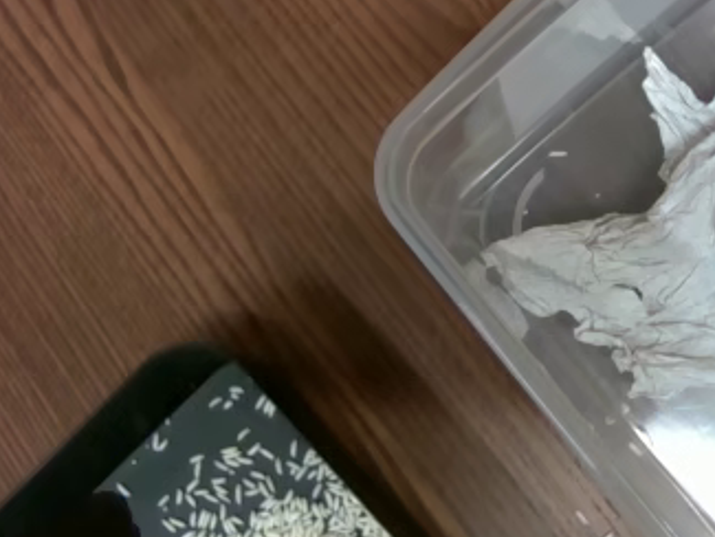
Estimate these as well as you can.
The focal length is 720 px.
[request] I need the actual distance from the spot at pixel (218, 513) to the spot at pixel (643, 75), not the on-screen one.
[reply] The distance separating the spot at pixel (218, 513) and the spot at pixel (643, 75) is roughly 238 millimeters.
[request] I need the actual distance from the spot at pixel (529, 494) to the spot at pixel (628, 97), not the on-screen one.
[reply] The distance separating the spot at pixel (529, 494) and the spot at pixel (628, 97) is roughly 159 millimeters.
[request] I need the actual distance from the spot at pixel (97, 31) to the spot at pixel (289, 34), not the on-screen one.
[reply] The distance separating the spot at pixel (97, 31) and the spot at pixel (289, 34) is roughly 82 millimeters.
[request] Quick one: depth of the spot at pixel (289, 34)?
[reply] The spot at pixel (289, 34) lies at roughly 304 millimeters from the camera.
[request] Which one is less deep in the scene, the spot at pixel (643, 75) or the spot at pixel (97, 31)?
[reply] From the camera's viewpoint, the closer of the spot at pixel (643, 75) and the spot at pixel (97, 31) is the spot at pixel (643, 75).
